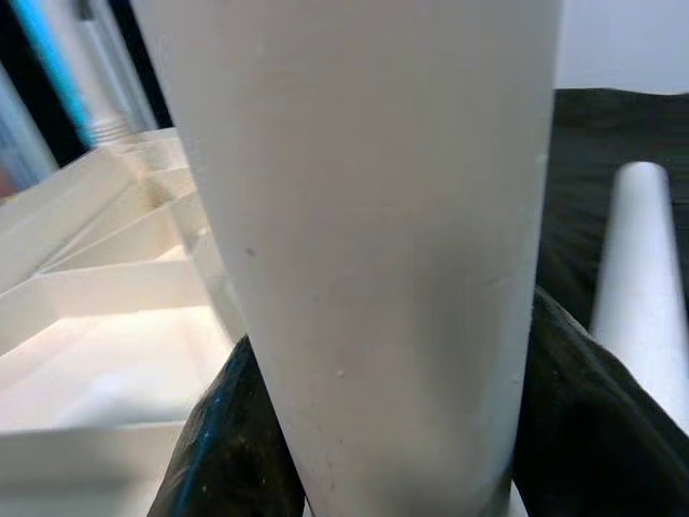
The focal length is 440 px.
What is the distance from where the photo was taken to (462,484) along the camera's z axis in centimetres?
6.0

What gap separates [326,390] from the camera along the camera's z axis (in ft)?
0.180

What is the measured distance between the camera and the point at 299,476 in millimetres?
64

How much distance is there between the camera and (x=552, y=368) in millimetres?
60

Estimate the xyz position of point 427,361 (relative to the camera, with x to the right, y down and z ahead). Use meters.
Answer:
(0.010, 0.013, 0.053)

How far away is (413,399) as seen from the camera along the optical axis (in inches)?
2.13

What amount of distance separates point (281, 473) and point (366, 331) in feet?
0.089

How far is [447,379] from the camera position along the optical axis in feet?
0.177

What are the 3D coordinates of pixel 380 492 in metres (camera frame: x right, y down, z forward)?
(0.005, 0.033, 0.060)

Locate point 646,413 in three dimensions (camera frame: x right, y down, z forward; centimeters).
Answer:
(3.9, 2.1, 5.6)

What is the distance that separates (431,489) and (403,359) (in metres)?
0.021

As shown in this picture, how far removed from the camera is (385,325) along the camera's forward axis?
0.171 feet

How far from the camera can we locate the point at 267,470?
0.060 m

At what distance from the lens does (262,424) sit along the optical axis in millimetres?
61

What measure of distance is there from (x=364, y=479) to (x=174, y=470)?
0.025m

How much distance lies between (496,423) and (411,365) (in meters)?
0.017

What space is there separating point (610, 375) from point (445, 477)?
0.027 metres
